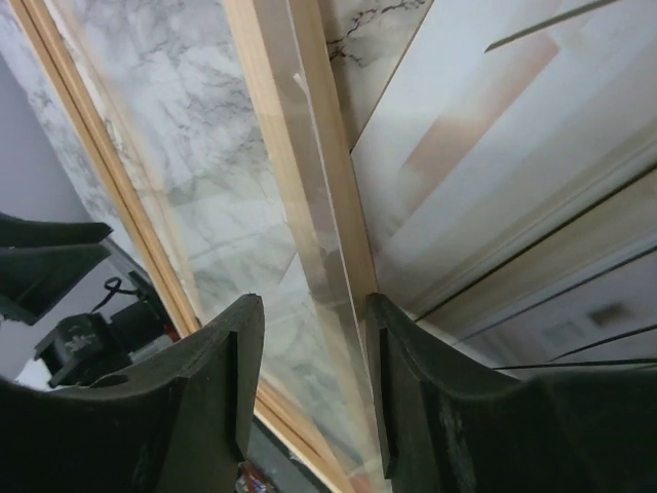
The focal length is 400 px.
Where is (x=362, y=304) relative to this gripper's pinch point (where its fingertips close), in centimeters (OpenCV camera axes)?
(1.8, 0.2, 0.5)

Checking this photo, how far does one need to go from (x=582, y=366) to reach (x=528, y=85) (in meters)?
0.075

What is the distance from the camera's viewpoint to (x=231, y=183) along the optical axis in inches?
8.62

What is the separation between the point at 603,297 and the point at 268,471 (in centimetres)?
63.7

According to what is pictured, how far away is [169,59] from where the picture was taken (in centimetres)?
20.3

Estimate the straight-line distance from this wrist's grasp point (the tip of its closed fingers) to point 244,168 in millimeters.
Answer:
86

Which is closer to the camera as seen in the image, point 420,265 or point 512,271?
point 512,271

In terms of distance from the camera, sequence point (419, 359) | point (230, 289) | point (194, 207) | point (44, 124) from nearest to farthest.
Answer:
point (419, 359)
point (194, 207)
point (230, 289)
point (44, 124)

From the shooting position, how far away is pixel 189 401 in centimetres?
7.4

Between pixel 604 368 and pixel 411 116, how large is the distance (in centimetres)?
8.3

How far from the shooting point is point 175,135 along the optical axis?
24.4 cm

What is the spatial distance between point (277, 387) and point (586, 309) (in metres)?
0.287

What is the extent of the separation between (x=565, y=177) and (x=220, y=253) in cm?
23.9

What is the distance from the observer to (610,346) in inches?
3.93

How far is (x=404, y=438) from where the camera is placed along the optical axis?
86mm

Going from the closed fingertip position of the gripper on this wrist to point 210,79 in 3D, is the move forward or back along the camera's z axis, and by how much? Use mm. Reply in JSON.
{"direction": "forward", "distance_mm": 33}

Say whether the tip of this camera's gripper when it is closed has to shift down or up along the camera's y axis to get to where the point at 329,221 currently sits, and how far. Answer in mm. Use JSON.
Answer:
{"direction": "up", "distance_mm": 29}

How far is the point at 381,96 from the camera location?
11.5cm

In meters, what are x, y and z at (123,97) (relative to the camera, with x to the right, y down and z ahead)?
(-0.146, -0.106, 0.280)

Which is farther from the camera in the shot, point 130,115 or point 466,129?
point 130,115

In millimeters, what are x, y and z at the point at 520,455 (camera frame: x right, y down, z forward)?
(19, 21, 41)

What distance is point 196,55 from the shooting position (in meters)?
0.182

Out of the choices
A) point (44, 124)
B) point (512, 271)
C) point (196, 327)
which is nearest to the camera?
point (512, 271)

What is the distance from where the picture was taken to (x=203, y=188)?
0.251 metres

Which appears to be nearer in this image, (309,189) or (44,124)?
(309,189)

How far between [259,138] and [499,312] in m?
0.120

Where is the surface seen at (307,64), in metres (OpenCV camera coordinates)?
(-0.007, -0.054, 0.117)
